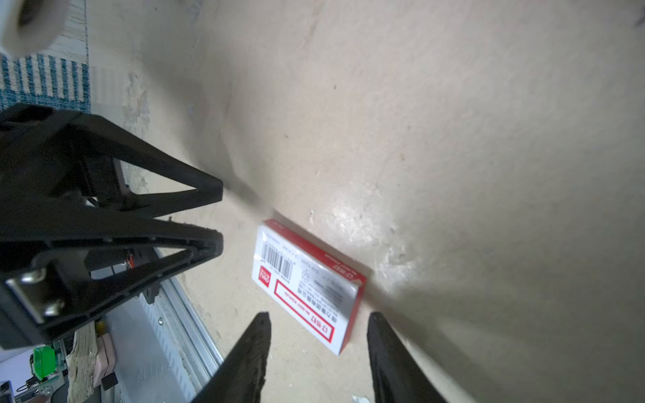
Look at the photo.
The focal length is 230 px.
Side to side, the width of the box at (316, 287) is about 4.1 centimetres.
